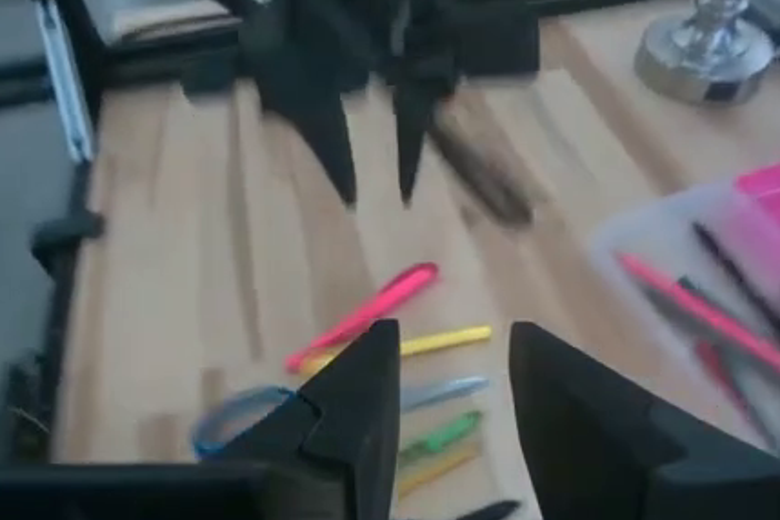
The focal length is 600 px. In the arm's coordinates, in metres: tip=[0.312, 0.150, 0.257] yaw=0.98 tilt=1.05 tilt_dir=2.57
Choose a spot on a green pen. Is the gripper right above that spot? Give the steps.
Green pen: at (431, 444)
Spot straight below the gripper: below the picture
Gap right in the picture ≈ 0.001 m
Gap up in the picture ≈ 0.086 m
Picture right, in the arm's axes = (cos(yaw), sin(yaw)) = (cos(0.98), sin(0.98)) = (0.557, 0.830)
Picture up, in the arm's axes = (-sin(yaw), cos(yaw)) = (-0.830, 0.557)
Move = gap right · picture right + gap up · picture up = 0.001 · (0.557, 0.830) + 0.086 · (-0.830, 0.557) = (-0.071, 0.049) m
Goal = tip + move = (0.312, 0.150) + (-0.071, 0.049) = (0.241, 0.199) m
Length of the move = √((-0.071)² + 0.049²) = 0.086 m
Lined up (within 0.02 m)? 0.086 ≥ 0.02, so no
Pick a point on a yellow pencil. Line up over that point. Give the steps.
Yellow pencil: at (428, 344)
Spot straight below the gripper: below the picture
Gap right in the picture ≈ 0.001 m
Gap up in the picture ≈ 0.160 m
Picture right, in the arm's axes = (cos(yaw), sin(yaw)) = (cos(0.98), sin(0.98)) = (0.557, 0.830)
Picture up, in the arm's axes = (-sin(yaw), cos(yaw)) = (-0.830, 0.557)
Move = gap right · picture right + gap up · picture up = 0.001 · (0.557, 0.830) + 0.160 · (-0.830, 0.557) = (-0.132, 0.090) m
Goal = tip + move = (0.312, 0.150) + (-0.132, 0.090) = (0.180, 0.240) m
Length of the move = √((-0.132)² + 0.090²) = 0.160 m
Lined up before the move (within 0.02 m)? 0.160 ≥ 0.02, so no
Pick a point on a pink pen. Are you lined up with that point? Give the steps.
Pink pen: at (417, 277)
Spot straight below the gripper: below the picture
Gap right in the picture ≈ -0.005 m
Gap up in the picture ≈ 0.217 m
Picture right, in the arm's axes = (cos(yaw), sin(yaw)) = (cos(0.98), sin(0.98)) = (0.557, 0.830)
Picture up, in the arm's axes = (-sin(yaw), cos(yaw)) = (-0.830, 0.557)
Move = gap right · picture right + gap up · picture up = -0.005 · (0.557, 0.830) + 0.217 · (-0.830, 0.557) = (-0.183, 0.117) m
Goal = tip + move = (0.312, 0.150) + (-0.183, 0.117) = (0.129, 0.267) m
Length of the move = √((-0.183)² + 0.117²) = 0.217 m
Lined up (within 0.02 m)? 0.217 ≥ 0.02, so no
